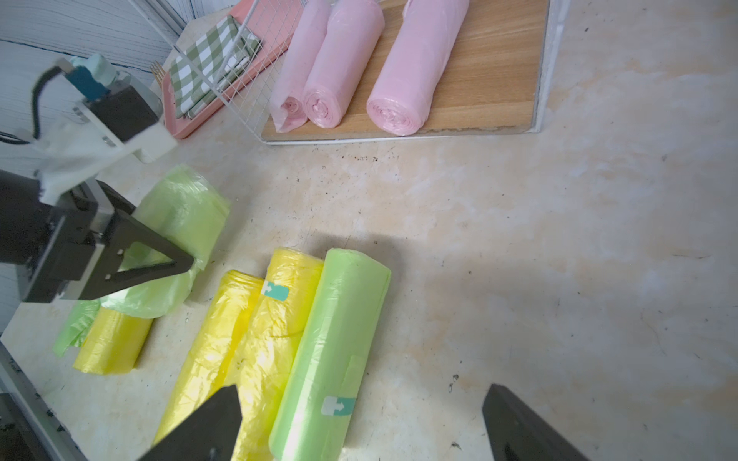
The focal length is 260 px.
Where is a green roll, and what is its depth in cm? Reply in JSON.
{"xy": [316, 408], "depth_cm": 15.5}
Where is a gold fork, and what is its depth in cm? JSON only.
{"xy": [157, 69], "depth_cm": 51.5}
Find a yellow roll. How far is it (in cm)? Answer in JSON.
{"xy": [224, 327], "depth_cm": 20.3}
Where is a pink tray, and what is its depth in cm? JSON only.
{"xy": [273, 23], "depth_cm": 42.5}
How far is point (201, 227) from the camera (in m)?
0.255
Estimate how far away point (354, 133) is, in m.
0.266
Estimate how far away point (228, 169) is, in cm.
34.8
